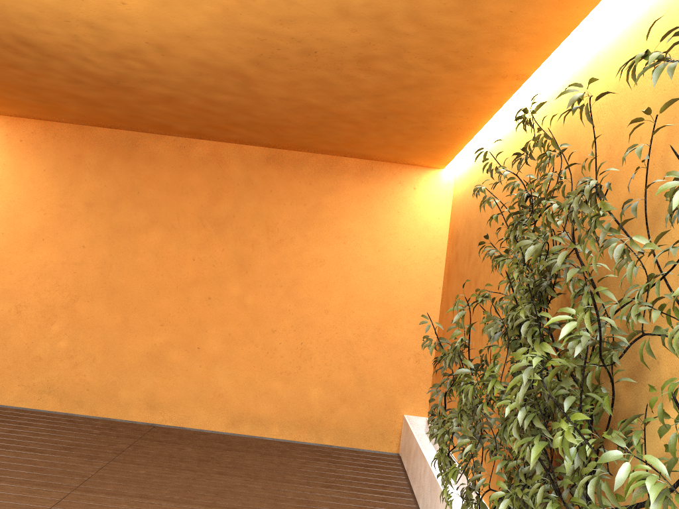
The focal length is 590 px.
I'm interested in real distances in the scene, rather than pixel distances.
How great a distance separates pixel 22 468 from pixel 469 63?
423 cm

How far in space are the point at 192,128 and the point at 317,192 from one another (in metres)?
1.41

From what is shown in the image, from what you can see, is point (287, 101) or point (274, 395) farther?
point (274, 395)

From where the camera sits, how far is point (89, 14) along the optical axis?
331cm

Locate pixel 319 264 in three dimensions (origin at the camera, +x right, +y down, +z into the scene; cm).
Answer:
(-21, 11, 616)

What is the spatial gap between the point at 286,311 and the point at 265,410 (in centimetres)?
104

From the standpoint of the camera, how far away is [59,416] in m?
5.87

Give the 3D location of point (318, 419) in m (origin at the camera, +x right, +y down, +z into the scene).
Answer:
(-0.22, 1.70, 6.08)

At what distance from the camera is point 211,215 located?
6.18 metres

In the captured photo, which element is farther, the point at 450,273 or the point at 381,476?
the point at 450,273

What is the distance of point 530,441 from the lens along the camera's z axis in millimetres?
1774

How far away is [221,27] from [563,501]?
2835 millimetres

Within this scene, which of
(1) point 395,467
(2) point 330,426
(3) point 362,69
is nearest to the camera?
(3) point 362,69

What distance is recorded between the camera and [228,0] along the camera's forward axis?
9.65 ft

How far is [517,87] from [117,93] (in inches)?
126

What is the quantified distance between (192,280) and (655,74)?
17.4 feet

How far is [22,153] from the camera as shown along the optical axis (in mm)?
6207

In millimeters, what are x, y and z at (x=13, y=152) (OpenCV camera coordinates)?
(-3441, -1082, 6208)

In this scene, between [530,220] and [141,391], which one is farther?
[141,391]

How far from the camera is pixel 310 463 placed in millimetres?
5342

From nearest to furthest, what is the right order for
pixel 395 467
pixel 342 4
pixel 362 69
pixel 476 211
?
pixel 342 4, pixel 362 69, pixel 476 211, pixel 395 467

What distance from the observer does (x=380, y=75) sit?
3.72 m

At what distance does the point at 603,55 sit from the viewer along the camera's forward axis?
8.97ft
